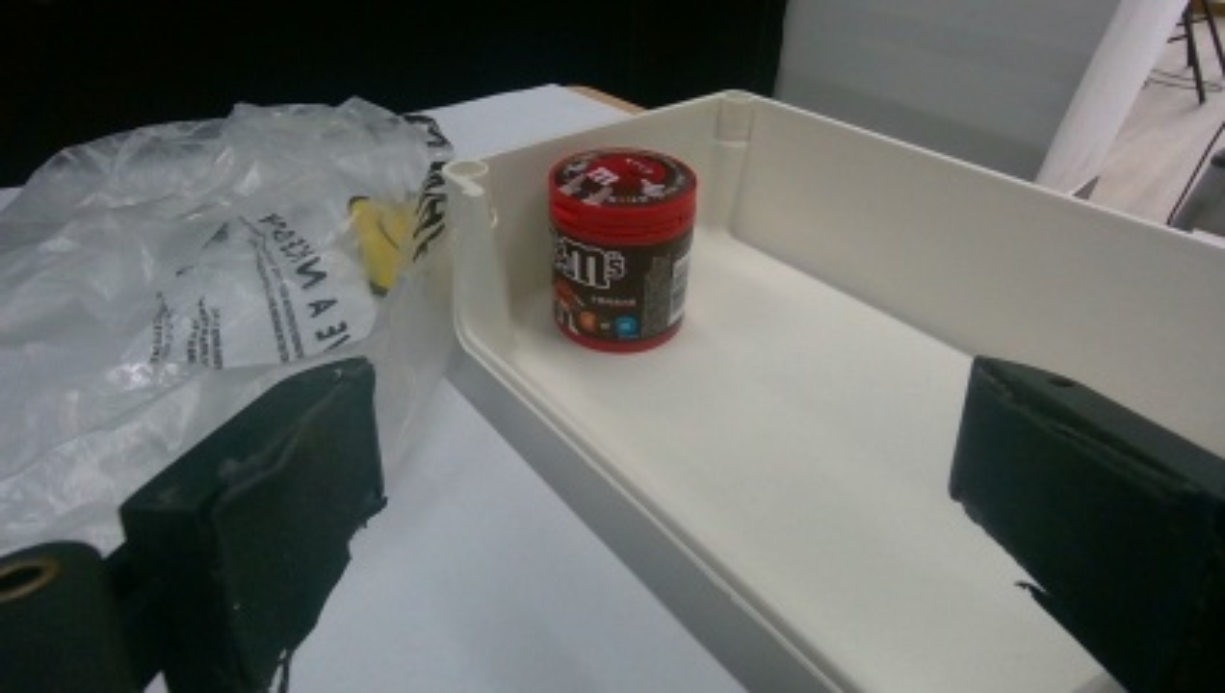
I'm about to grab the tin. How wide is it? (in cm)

5.8

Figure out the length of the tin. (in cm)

8.9

